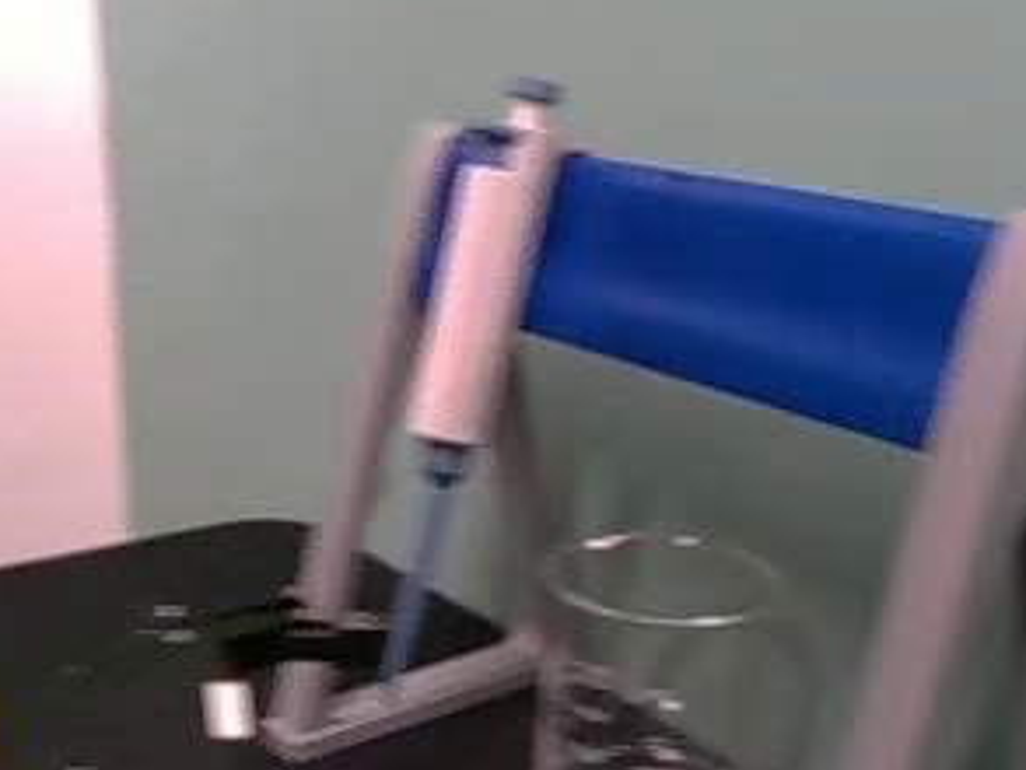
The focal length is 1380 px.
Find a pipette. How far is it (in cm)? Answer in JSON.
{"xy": [495, 215], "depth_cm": 50.1}
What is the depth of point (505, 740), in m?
0.63
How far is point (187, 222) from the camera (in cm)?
95.3
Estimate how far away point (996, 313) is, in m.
0.37
